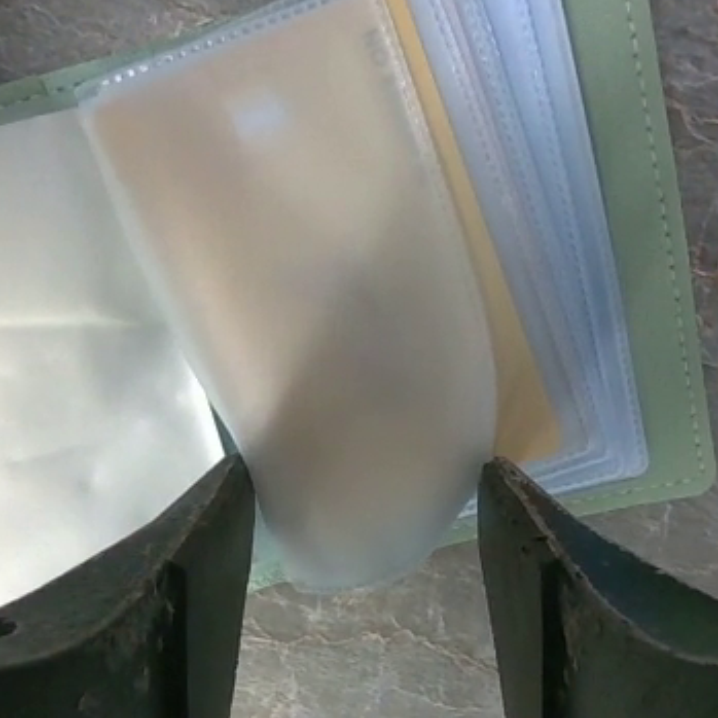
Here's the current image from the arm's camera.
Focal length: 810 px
<question>For the log: distance between the card holder at (270, 153) and the tan-orange credit card at (527, 418)?
A: 66 mm B: 18 mm C: 35 mm</question>
<answer>A</answer>
<question>Looking at the picture, what's the actual width of the card holder at (270, 153)?
A: 36 mm B: 72 mm C: 102 mm D: 51 mm</question>
<answer>D</answer>
<question>which is nearer, the tan-orange credit card at (527, 418) or the card holder at (270, 153)
A: the card holder B: the tan-orange credit card</question>
<answer>A</answer>
<question>Longest side of the card holder at (270, 153) — how long?
A: 152 mm B: 95 mm</question>
<answer>B</answer>
